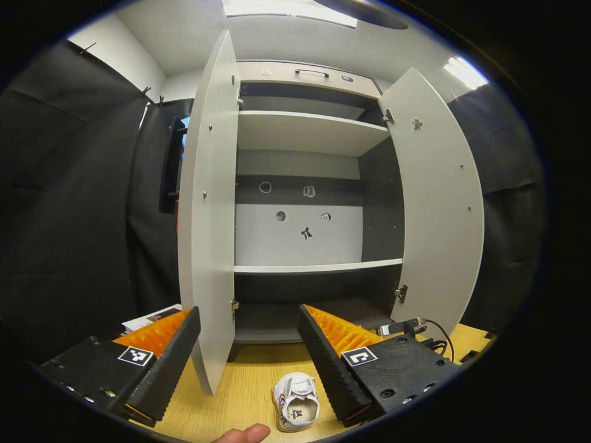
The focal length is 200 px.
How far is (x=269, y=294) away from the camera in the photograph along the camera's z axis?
64.6cm

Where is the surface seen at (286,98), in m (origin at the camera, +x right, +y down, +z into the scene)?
(-0.005, -0.474, 0.552)

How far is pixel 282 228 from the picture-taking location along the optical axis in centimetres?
70.2

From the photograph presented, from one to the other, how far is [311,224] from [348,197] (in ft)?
0.643

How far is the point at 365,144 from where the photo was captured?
2.037ft

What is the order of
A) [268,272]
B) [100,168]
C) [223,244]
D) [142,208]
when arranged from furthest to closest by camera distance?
[142,208] → [100,168] → [268,272] → [223,244]

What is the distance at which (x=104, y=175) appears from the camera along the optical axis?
514 mm

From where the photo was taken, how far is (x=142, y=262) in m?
0.694

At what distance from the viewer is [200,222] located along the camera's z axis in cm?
18.2

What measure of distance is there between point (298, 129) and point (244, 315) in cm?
64.8

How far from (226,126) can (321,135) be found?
1.225 feet

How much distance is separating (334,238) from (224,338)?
1.847 ft

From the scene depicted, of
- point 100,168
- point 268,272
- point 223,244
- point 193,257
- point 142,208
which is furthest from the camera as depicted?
point 142,208

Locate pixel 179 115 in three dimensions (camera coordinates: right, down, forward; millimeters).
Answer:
(-613, -700, 815)

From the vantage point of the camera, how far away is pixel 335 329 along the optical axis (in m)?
0.108

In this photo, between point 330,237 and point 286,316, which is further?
point 330,237

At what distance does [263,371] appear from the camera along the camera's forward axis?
36.2 cm

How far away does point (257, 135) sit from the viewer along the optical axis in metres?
0.565

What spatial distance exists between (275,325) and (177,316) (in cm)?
42.0

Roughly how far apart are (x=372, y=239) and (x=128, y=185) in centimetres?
110.2

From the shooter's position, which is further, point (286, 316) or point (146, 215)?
point (146, 215)

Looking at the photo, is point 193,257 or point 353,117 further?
point 353,117

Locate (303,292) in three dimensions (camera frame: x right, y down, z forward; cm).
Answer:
(3.7, 28.9, 67.0)
